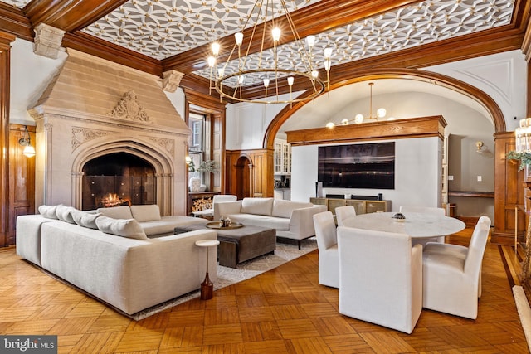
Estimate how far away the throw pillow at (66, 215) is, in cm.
350.4
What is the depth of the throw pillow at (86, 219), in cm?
316.1
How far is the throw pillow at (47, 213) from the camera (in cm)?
383.8
